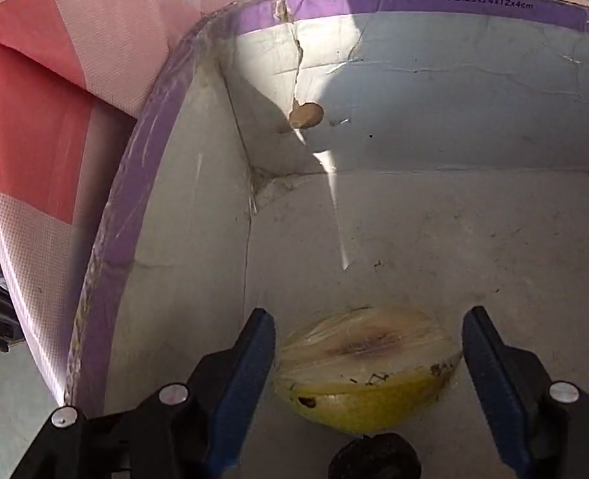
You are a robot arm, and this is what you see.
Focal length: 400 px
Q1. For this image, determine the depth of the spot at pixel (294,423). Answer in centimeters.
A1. I'd estimate 18.2 centimeters.

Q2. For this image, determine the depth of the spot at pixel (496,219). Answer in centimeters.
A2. I'd estimate 20.7 centimeters.

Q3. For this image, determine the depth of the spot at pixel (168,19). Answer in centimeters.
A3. I'd estimate 13.6 centimeters.

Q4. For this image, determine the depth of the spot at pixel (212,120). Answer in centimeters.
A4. I'd estimate 16.0 centimeters.

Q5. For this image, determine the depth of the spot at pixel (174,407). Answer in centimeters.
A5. I'd estimate 7.7 centimeters.

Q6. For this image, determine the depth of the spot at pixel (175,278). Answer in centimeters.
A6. I'd estimate 13.7 centimeters.

